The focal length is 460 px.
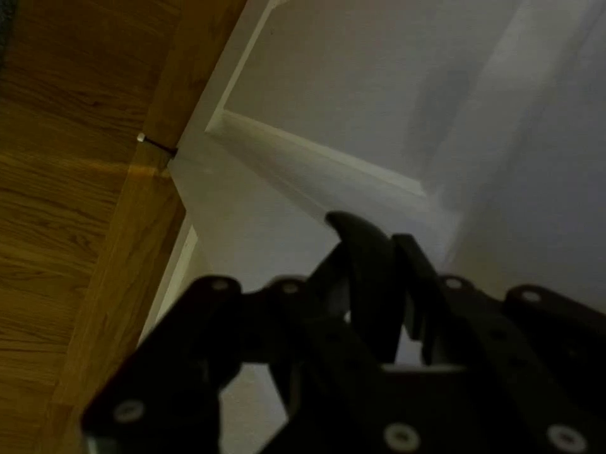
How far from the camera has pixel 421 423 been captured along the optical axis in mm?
74

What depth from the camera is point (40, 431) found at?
1043 mm

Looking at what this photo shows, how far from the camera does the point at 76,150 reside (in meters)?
0.900

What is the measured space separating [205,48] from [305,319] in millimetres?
929

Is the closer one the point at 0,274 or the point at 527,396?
the point at 527,396

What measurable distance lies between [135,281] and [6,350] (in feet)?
0.972

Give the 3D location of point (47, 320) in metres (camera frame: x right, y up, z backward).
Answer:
(-0.548, -0.200, -0.976)

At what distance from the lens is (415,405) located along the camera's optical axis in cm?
7.9

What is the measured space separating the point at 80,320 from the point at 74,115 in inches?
17.30

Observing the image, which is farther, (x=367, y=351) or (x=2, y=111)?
(x=2, y=111)

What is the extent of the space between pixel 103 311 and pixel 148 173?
328 millimetres

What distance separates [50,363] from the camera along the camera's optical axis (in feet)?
3.299

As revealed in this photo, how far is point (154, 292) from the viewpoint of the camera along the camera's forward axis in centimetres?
104.6

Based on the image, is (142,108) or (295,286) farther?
(142,108)

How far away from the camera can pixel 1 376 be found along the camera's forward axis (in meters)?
0.974

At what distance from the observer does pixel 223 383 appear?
0.097 m

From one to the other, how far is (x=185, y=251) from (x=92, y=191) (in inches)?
9.02

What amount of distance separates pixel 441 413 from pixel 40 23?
0.972 metres

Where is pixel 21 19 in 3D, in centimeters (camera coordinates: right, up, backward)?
(-49.8, 36.7, -80.5)

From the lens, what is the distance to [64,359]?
1.015 meters

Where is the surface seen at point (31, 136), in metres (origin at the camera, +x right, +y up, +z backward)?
(-0.515, 0.172, -0.864)

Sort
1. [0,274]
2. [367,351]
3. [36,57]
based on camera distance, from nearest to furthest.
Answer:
[367,351]
[36,57]
[0,274]

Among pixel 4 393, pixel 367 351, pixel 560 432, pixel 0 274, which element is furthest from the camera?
pixel 4 393
